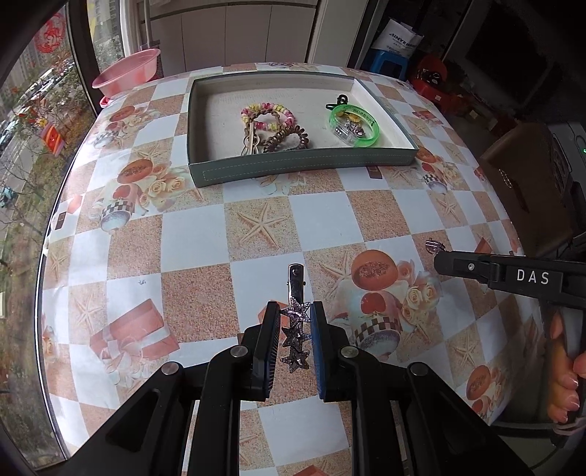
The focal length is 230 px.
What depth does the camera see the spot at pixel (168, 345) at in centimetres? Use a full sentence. In camera coordinates, the spot at pixel (168, 345) has a depth of 15.7 cm.
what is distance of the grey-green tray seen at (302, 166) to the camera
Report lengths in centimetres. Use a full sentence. The grey-green tray seen at (302, 166) lies at roughly 23.7 cm from the camera.
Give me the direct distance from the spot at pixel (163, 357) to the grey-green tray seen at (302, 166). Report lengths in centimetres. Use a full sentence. The spot at pixel (163, 357) and the grey-green tray seen at (302, 166) are 23.5 cm apart.
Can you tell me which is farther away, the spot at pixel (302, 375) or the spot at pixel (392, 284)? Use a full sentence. From the camera's viewpoint, the farther of the spot at pixel (302, 375) and the spot at pixel (392, 284) is the spot at pixel (392, 284).
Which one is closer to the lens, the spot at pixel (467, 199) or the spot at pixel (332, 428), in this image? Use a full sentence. Of the spot at pixel (332, 428) and the spot at pixel (467, 199), the one nearer the lens is the spot at pixel (332, 428).
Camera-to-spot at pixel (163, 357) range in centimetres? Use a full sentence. The spot at pixel (163, 357) appears at a camera distance of 15.2 cm.
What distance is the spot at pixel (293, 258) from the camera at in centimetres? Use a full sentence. From the viewpoint of this photo, the spot at pixel (293, 258) is 20.5 cm away.
